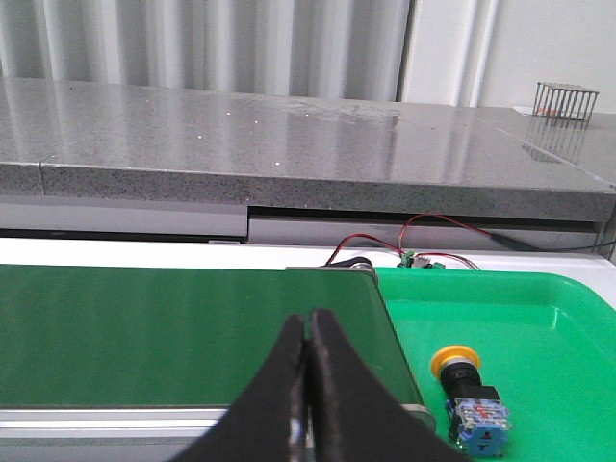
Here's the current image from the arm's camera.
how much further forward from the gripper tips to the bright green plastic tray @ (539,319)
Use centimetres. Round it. 32 cm
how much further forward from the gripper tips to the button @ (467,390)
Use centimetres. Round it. 18 cm
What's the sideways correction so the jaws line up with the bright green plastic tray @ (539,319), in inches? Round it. 9 in right
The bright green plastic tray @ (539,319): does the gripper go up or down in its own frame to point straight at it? down
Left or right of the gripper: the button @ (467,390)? right
